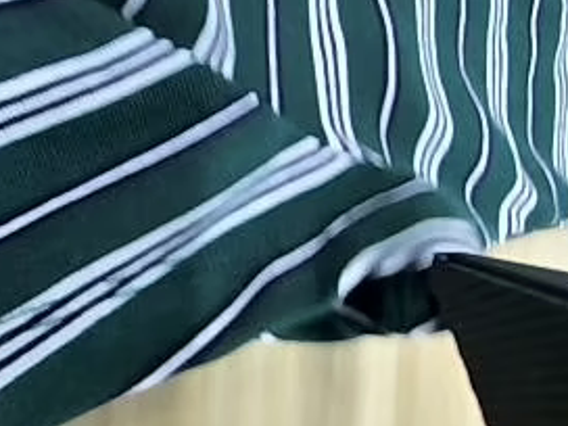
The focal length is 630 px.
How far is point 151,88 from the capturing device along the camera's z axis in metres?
0.118

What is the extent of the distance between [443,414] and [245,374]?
0.234 ft

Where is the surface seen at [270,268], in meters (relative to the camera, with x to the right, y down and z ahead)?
(-0.003, 0.011, 0.130)

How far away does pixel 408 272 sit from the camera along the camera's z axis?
13.0cm

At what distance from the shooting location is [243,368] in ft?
0.448

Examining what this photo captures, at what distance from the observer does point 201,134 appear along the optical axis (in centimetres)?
12.4

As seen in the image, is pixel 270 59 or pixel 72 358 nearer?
pixel 72 358

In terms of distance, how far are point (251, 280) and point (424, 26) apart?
9.2cm

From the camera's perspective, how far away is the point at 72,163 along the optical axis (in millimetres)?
110

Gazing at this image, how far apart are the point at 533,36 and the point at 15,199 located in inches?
6.54

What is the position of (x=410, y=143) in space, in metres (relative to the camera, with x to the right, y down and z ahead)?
(0.031, -0.018, 0.171)

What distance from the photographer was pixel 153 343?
0.390ft

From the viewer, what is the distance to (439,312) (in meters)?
0.107

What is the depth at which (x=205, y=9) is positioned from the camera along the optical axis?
131 millimetres

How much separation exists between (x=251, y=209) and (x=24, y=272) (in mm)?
47

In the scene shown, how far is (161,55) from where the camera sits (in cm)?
11.9

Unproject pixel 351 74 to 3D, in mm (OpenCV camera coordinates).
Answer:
(16, -34, 163)

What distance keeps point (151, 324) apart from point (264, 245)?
2.8cm

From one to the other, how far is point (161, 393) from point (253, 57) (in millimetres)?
75
